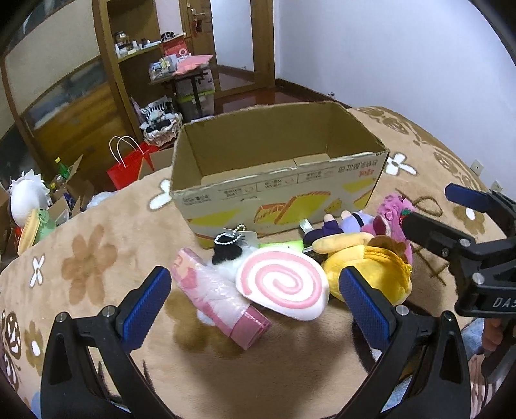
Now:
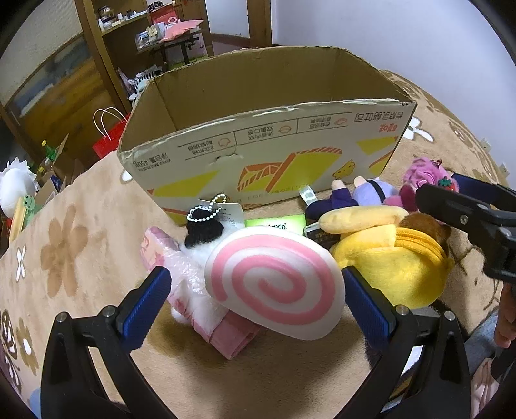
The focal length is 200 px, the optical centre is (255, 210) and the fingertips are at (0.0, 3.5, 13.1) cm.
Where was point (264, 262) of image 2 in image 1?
[277, 268]
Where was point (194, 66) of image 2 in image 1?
[217, 118]
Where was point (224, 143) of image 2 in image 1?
[249, 190]
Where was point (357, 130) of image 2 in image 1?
[341, 178]
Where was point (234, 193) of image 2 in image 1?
[251, 224]
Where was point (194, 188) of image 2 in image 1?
[223, 220]
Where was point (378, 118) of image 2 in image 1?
[357, 167]
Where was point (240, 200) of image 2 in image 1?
[254, 230]
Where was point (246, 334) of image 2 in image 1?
[260, 326]
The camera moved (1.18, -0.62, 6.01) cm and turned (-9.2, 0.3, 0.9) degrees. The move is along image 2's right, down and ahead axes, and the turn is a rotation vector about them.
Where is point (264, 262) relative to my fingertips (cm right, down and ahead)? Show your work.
Match in image 1: (277, 268)
Lens distortion: too large to triangulate
Depth ≈ 9.9 cm
Right of the camera = (x - centre x) · depth / focal length = (264 - 255) · 9.9 / 200 = 0.4 cm
Down from the camera = (y - centre y) · depth / focal length = (262 - 210) · 9.9 / 200 = 2.6 cm
From the fingertips = (right, down, depth) - fingertips = (0.4, 2.6, 9.9) - (0.0, 3.5, 13.1) = (0.4, -0.9, -3.2) cm
Would the fingertips close on that exact spot? maybe
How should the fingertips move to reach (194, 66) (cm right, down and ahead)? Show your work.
Match in image 1: (217, 118)
Lens distortion: too large to triangulate
Depth ≈ 17.2 cm
Right of the camera ≈ -6.8 cm
Down from the camera ≈ -16.2 cm
From the fingertips = (right, down, depth) - fingertips = (-6.8, -16.2, 17.2) - (0.0, 3.5, 13.1) = (-6.8, -19.7, 4.1) cm
Would the fingertips close on that exact spot? no
